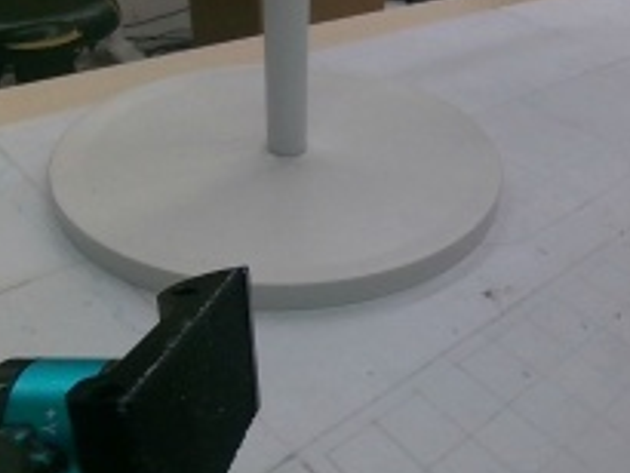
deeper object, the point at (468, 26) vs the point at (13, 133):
The point at (468, 26).
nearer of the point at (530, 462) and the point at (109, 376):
The point at (109, 376).
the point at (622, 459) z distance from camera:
7.7 in.
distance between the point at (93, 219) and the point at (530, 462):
7.7 in.
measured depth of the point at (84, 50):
46.8 in.
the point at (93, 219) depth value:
11.4 in.
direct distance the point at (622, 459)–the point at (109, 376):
7.0 in.
